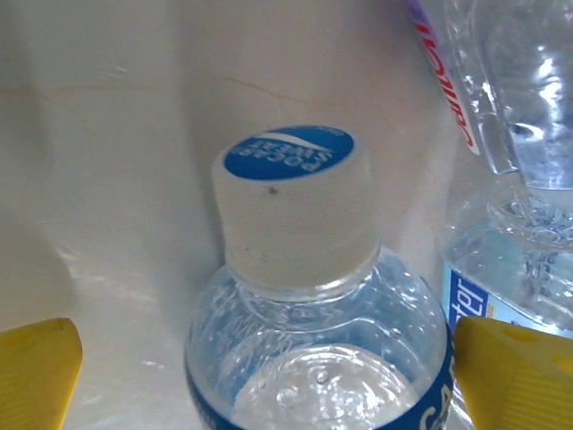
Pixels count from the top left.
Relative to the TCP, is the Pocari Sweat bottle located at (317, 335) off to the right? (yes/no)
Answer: Yes
